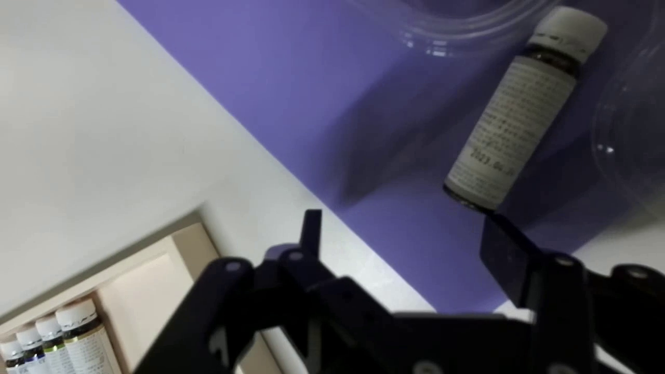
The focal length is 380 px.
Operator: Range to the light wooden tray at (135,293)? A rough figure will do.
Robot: 0.26 meters
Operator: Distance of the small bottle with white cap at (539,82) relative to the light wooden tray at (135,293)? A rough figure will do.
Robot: 0.26 meters
